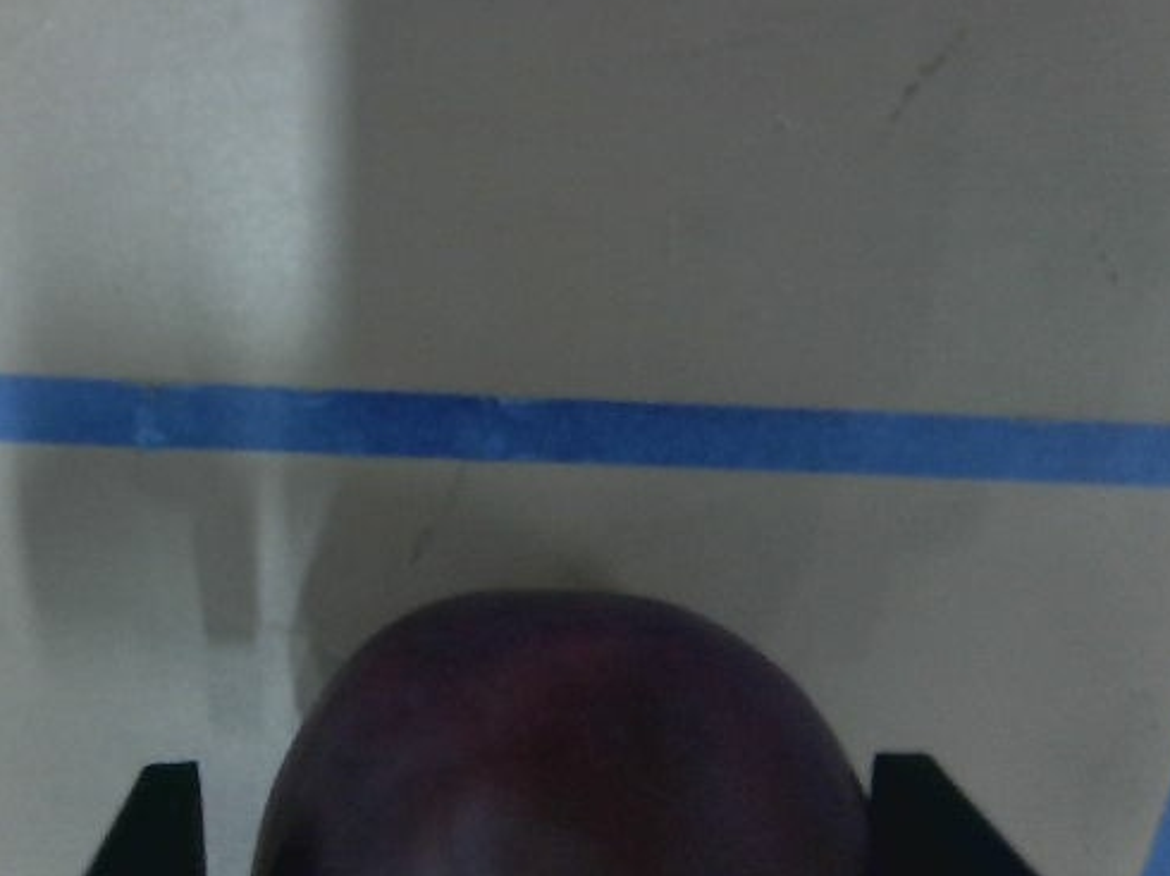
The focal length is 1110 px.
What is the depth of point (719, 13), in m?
0.131
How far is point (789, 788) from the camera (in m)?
0.135
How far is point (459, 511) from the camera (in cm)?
15.2
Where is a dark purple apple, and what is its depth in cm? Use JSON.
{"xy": [557, 774], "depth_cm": 12.9}
